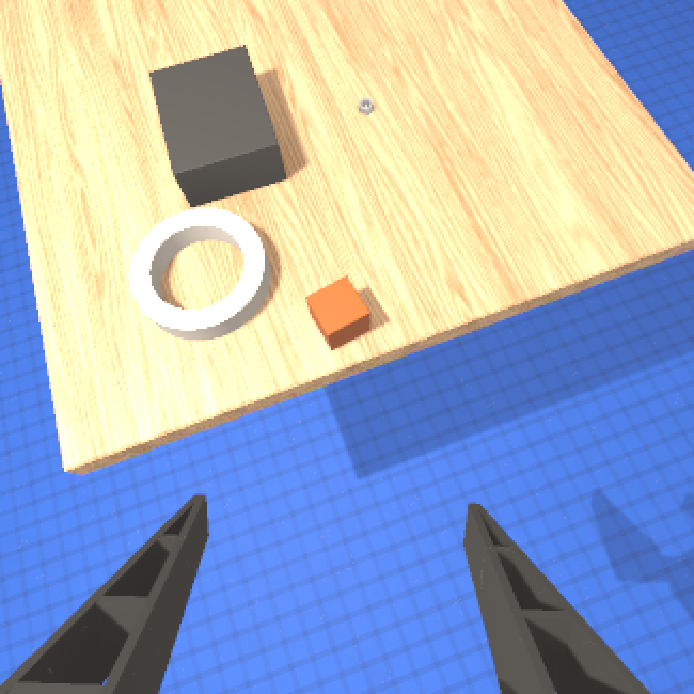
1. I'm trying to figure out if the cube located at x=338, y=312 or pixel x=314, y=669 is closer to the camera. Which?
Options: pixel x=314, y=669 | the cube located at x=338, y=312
the cube located at x=338, y=312
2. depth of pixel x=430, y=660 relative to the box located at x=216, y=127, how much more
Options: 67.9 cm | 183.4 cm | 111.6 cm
67.9 cm
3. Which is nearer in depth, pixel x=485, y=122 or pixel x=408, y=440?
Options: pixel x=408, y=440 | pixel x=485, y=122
pixel x=485, y=122
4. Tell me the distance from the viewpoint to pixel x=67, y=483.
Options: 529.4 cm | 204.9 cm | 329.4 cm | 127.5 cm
127.5 cm
